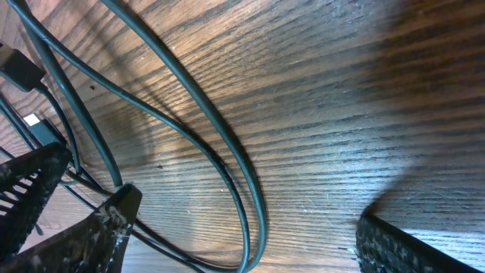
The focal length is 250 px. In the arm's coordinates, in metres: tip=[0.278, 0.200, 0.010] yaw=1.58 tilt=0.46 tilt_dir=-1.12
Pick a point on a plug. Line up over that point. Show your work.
Plug: pixel (20, 72)
Going straight down, the gripper lands at: (259, 188)
Error right in the image ~ -0.136 m
Error up in the image ~ 0.035 m
Image right, in the arm's axes = (cos(yaw), sin(yaw)) = (cos(1.58), sin(1.58)) = (-0.009, 1.000)
Image up, in the arm's axes = (-sin(yaw), cos(yaw)) = (-1.000, -0.009)
Move = error right * image right + error up * image up = -0.136 * (-0.009, 1.000) + 0.035 * (-1.000, -0.009) = (-0.034, -0.136) m
Goal = tip + move = (0.278, 0.200) + (-0.034, -0.136) = (0.244, 0.064) m
Distance to move = sqrt((-0.034)**2 + (-0.136)**2) = 0.140 m
Lined up to begin with (within 0.02 m)? 0.140 >= 0.02, so no
